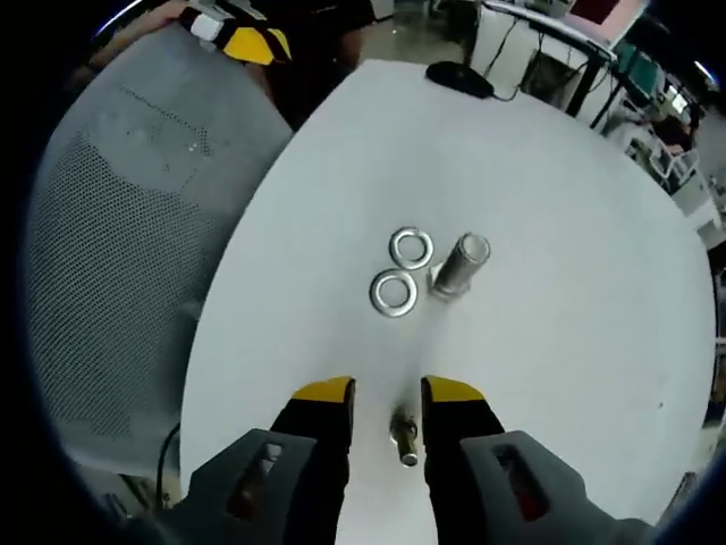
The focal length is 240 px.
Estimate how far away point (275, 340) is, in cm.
17.1
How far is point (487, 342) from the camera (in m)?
0.167
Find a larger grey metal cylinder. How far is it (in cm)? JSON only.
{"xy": [459, 265], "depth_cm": 12.8}
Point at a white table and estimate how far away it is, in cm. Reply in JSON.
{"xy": [567, 227], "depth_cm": 19.8}
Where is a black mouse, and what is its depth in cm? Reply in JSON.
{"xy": [458, 77], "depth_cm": 25.8}
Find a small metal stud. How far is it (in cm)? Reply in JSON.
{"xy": [404, 438], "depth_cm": 11.6}
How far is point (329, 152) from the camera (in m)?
0.233
